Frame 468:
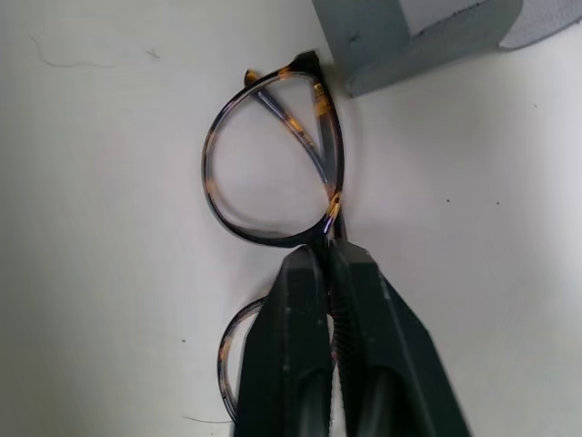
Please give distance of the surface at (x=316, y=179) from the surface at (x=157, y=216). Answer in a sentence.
distance from the surface at (x=316, y=179) to the surface at (x=157, y=216) is roughly 5.4 centimetres
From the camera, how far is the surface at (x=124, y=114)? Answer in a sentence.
The photo places the surface at (x=124, y=114) at a depth of 12.2 centimetres.
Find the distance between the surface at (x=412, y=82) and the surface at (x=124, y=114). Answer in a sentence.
The actual distance between the surface at (x=412, y=82) and the surface at (x=124, y=114) is close to 9.8 centimetres.
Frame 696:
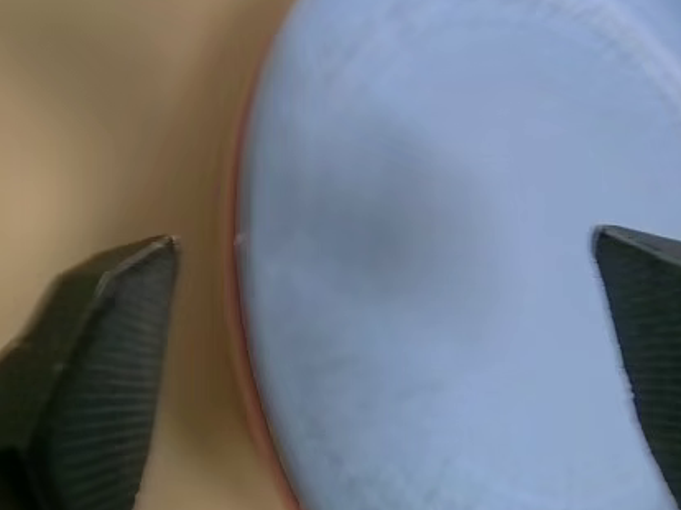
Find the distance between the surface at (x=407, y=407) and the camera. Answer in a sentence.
The surface at (x=407, y=407) has a depth from the camera of 14.5 centimetres.
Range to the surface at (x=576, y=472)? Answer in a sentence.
From the look of it, the surface at (x=576, y=472) is 16.7 centimetres from the camera.
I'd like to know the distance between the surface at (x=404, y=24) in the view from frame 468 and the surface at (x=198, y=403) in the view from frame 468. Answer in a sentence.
The surface at (x=404, y=24) in the view from frame 468 and the surface at (x=198, y=403) in the view from frame 468 are 13.1 centimetres apart.
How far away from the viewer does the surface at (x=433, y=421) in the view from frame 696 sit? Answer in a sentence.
The surface at (x=433, y=421) in the view from frame 696 appears at a camera distance of 14.9 centimetres.
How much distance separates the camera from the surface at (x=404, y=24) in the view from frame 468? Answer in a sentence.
The distance from the camera to the surface at (x=404, y=24) in the view from frame 468 is 9.6 centimetres.
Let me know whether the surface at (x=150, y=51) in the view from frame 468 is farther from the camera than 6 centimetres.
yep
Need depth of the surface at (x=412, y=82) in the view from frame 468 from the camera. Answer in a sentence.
Seen from the camera, the surface at (x=412, y=82) in the view from frame 468 lies at a depth of 12.1 centimetres.
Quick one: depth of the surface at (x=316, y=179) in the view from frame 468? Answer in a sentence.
The distance between the lens and the surface at (x=316, y=179) in the view from frame 468 is 12.0 centimetres.
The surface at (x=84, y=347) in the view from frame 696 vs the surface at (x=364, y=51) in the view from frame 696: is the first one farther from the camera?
nope
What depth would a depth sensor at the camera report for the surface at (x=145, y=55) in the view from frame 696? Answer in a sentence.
The distance from the camera to the surface at (x=145, y=55) in the view from frame 696 is 13.9 centimetres.
